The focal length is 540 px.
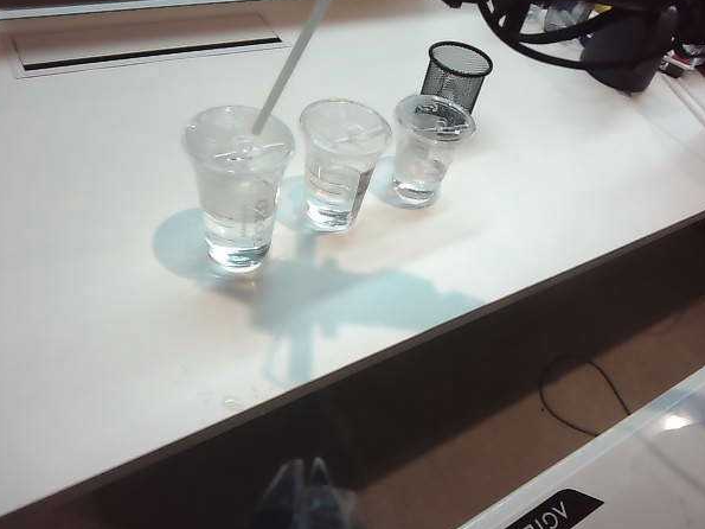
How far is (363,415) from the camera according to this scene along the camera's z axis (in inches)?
47.34

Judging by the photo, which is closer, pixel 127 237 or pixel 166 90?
pixel 127 237

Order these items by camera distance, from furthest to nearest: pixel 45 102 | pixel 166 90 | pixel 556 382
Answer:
pixel 556 382 > pixel 166 90 > pixel 45 102

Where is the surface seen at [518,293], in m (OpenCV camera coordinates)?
(0.194, 0.034, 0.627)

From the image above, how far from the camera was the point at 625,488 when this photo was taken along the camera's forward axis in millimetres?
481

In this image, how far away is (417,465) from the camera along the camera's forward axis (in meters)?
1.149

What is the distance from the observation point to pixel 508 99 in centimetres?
90.9

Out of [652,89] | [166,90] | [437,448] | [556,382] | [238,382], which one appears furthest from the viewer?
[556,382]

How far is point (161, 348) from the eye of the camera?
0.496 meters

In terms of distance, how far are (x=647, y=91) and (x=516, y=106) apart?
0.321 m

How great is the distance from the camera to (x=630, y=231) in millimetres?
734

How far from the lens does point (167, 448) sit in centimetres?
44.5

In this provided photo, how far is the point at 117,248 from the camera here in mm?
561

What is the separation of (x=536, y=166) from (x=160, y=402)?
1.993 feet

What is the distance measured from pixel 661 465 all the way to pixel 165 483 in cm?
87.6

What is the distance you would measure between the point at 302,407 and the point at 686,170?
863mm

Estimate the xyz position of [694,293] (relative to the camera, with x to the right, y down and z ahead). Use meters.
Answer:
(1.068, 0.091, 1.674)

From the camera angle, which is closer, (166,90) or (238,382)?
(238,382)

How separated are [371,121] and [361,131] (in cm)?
1.7

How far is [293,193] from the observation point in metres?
0.661

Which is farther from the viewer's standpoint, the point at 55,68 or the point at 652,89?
the point at 652,89

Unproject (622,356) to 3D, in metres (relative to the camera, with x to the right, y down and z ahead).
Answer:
(0.732, 0.249, 1.454)

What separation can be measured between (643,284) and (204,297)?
1.534m
